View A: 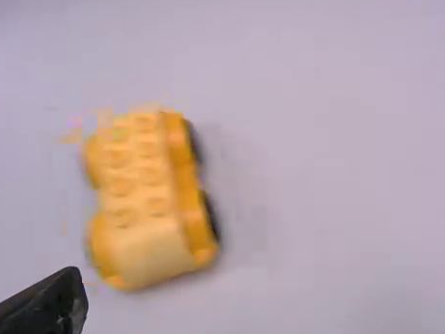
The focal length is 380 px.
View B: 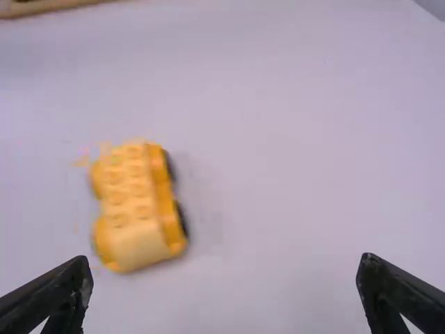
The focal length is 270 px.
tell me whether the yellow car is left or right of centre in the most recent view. left
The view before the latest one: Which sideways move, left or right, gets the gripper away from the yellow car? right
